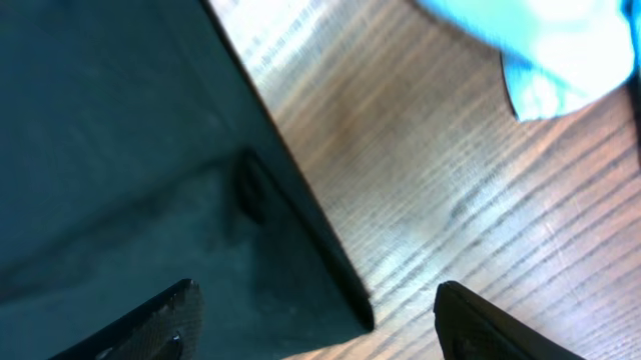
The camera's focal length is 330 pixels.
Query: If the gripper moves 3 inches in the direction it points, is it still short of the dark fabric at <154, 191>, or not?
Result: nope
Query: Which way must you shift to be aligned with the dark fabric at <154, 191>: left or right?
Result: left
